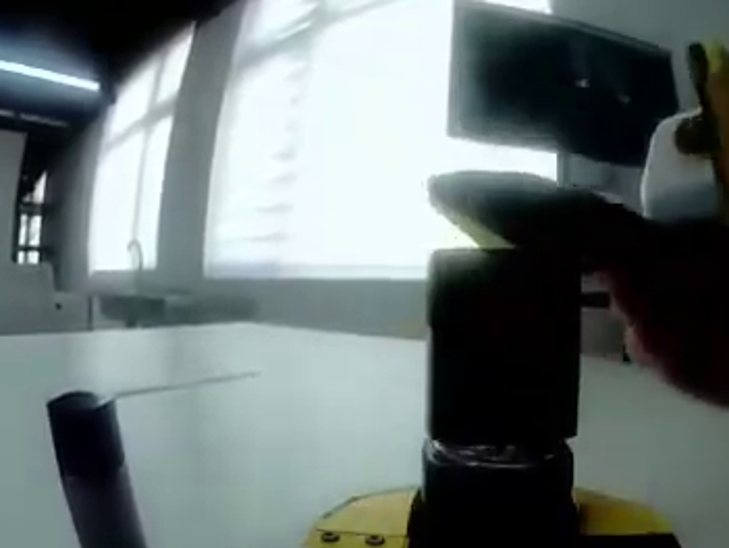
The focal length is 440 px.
The white table seen at (271, 443) is at a depth of 35.1 centimetres.
In the comparison between the point at (190, 420) and the monitor seen at (561, 81), the closer to the camera is the point at (190, 420).
The point at (387, 268) appears at a camera distance of 148.8 centimetres.
Relative to the camera, the point at (231, 283) is deeper than the point at (615, 175) by 99.2 centimetres.
The image puts the point at (293, 289) at a depth of 176.3 centimetres.
